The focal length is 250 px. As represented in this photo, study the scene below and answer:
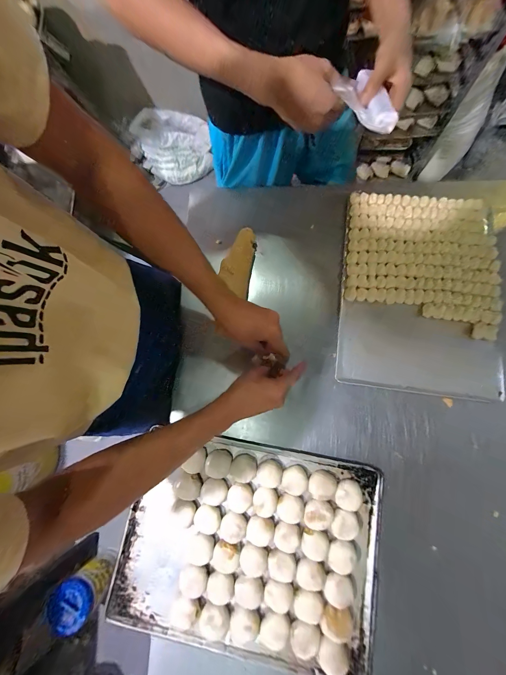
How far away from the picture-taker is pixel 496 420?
0.503 m

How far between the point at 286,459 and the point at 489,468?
38.6cm

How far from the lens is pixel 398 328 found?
1.857 ft

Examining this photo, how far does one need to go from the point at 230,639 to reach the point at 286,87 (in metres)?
0.949

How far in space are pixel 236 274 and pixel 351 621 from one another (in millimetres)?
679

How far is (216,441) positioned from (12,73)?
0.544m

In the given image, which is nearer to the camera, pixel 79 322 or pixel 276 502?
pixel 79 322

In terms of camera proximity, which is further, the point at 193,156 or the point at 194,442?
the point at 193,156

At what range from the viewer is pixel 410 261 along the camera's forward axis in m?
0.577

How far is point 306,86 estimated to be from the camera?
400 mm

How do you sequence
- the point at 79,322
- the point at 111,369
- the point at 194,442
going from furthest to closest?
1. the point at 194,442
2. the point at 111,369
3. the point at 79,322

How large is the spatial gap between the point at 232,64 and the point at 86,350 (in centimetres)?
49.1

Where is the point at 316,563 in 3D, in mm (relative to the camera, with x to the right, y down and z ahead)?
(113, 403, 450)

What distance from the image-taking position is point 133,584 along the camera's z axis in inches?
18.85

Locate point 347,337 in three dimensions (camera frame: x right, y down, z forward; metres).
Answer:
(0.213, -0.001, 0.566)

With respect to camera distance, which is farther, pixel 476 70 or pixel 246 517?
pixel 476 70

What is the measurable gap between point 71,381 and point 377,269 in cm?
60.9

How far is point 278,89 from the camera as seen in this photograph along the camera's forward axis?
1.344 ft

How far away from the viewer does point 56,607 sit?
103.1 cm

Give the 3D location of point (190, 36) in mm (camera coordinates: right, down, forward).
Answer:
(-96, -466, 394)

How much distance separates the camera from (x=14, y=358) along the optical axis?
23.6 cm

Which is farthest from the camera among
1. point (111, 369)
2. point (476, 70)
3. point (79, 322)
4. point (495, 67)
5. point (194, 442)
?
point (495, 67)

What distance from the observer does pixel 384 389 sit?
1.739ft
